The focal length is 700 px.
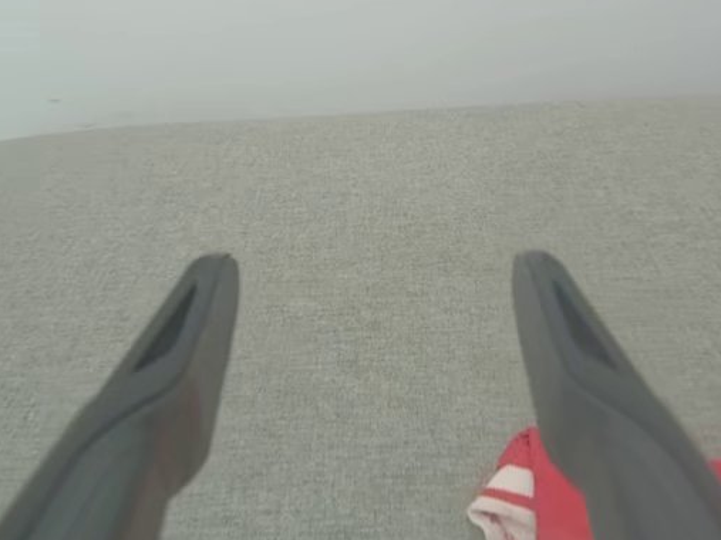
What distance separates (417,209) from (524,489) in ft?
0.536

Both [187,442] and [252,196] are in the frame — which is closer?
[187,442]

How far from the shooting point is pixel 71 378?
284 mm

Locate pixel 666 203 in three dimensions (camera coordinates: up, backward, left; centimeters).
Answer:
(3.2, -32.9, -14.8)

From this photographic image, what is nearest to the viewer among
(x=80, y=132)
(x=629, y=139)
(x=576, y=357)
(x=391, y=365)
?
(x=576, y=357)

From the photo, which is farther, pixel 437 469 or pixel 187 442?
pixel 437 469

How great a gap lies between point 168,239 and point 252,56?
346mm

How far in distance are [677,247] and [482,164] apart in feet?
0.389

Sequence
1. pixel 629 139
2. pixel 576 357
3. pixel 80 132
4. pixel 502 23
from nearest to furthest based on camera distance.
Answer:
pixel 576 357 < pixel 629 139 < pixel 80 132 < pixel 502 23

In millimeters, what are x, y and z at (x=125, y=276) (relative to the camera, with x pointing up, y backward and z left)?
(-2, -332, 108)

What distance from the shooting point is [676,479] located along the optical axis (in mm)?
67

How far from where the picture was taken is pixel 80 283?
0.333m

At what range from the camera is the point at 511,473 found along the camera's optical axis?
226 mm

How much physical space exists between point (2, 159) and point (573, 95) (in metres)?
0.477

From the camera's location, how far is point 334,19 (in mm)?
612

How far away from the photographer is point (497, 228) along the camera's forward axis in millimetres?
328

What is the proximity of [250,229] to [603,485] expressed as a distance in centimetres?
29.1

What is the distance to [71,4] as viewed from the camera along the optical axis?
0.627m

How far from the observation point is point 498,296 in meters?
0.293

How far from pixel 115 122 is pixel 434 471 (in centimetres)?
58.6

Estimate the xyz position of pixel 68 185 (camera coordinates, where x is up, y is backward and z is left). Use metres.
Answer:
(0.050, -0.414, 0.169)

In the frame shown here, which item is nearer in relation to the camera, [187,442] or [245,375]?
[187,442]

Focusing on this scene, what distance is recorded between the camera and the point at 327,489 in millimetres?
234
